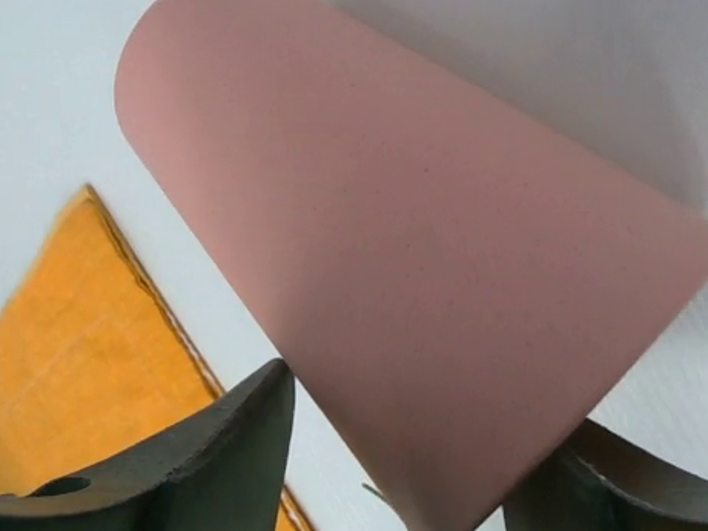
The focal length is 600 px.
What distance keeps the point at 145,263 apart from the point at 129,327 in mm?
46

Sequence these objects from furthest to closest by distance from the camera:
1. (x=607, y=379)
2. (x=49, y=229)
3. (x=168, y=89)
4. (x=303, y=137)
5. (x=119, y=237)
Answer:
(x=49, y=229)
(x=119, y=237)
(x=168, y=89)
(x=303, y=137)
(x=607, y=379)

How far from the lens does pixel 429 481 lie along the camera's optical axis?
9.7cm

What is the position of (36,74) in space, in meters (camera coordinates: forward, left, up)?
(0.279, 0.140, 0.084)

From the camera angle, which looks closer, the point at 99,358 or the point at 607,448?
the point at 607,448

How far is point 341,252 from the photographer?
0.11 meters

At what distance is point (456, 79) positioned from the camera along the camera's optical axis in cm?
12.2

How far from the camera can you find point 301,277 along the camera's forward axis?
11.4 centimetres

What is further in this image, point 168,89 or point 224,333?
point 224,333

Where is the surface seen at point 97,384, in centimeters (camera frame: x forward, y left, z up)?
(36.3, 15.0, -7.0)

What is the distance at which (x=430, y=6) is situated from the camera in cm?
15.3

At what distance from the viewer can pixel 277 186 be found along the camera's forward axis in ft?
0.39

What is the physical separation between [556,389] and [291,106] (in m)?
0.07

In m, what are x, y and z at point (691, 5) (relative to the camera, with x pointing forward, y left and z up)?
(0.118, -0.069, 0.053)

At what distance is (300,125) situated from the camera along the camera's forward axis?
0.12 metres

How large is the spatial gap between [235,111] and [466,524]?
0.09 metres

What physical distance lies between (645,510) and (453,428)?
0.04 metres

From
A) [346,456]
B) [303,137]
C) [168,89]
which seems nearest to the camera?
[303,137]

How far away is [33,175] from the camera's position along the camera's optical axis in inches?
12.47

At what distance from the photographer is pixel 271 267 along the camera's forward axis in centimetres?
12.0

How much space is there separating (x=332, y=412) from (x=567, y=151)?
65 mm

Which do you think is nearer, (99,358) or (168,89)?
(168,89)

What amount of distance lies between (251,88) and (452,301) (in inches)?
2.51
